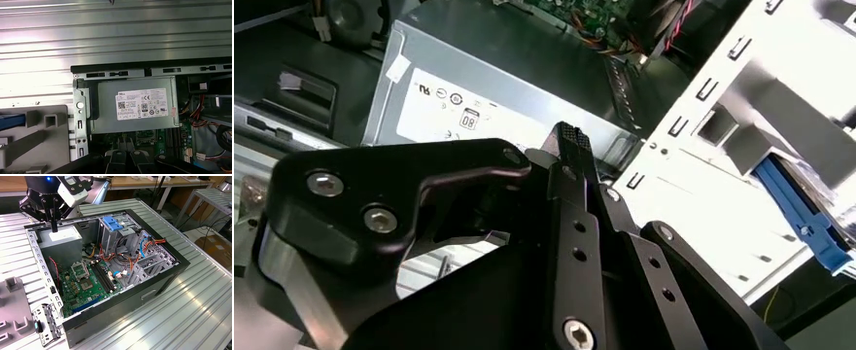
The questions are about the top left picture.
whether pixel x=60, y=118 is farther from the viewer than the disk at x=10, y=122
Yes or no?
Yes

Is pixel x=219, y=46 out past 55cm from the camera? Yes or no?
No

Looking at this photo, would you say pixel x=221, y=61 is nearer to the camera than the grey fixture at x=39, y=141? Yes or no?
Yes

